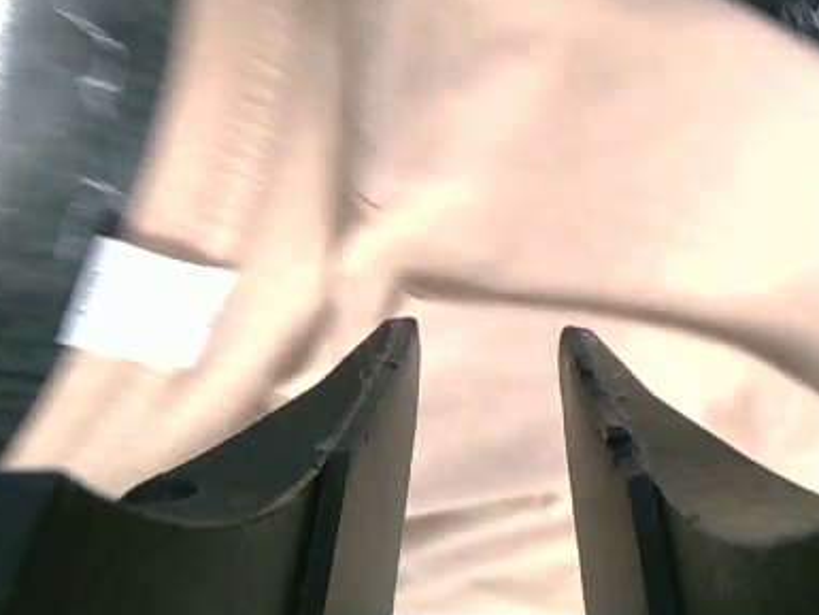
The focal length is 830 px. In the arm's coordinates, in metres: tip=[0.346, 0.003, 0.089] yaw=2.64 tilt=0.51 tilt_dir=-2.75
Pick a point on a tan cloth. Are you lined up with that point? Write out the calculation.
Tan cloth: pixel (456, 109)
Going straight down, the gripper lands at: (390, 176)
Error right in the picture ≈ 0.017 m
Error up in the picture ≈ 0.016 m
Picture right, in the arm's axes = (cos(yaw), sin(yaw)) = (cos(2.64), sin(2.64)) = (-0.877, 0.481)
Picture up, in the arm's axes = (-sin(yaw), cos(yaw)) = (-0.481, -0.877)
Move = error right · picture right + error up · picture up = 0.017 · (-0.877, 0.481) + 0.016 · (-0.481, -0.877) = (-0.023, -0.006) m
Goal = tip + move = (0.346, 0.003) + (-0.023, -0.006) = (0.323, -0.003) m
Distance to move = √((-0.023)² + (-0.006)²) = 0.024 m
Lined up (within 0.02 m)? 0.024 ≥ 0.02, so no
